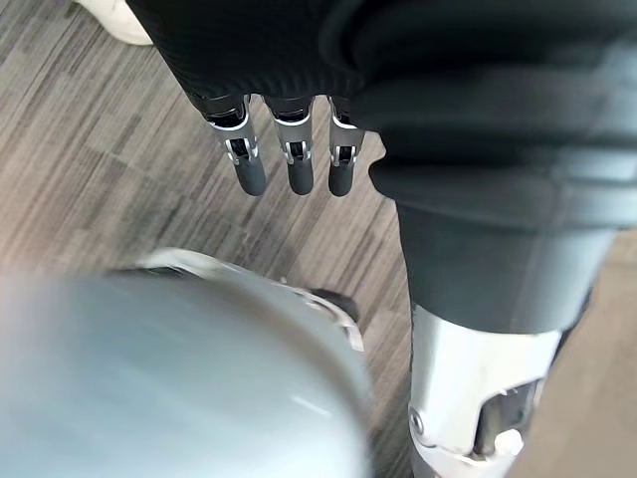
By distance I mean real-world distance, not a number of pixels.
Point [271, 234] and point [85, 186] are 323 mm apart.
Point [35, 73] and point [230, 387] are 688 mm apart.
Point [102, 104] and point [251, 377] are 599 mm apart.
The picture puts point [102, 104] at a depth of 516 mm.
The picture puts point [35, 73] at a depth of 505 mm.
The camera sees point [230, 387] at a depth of 131 mm.
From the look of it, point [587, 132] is 47 mm from the camera.
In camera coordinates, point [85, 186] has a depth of 516 mm.
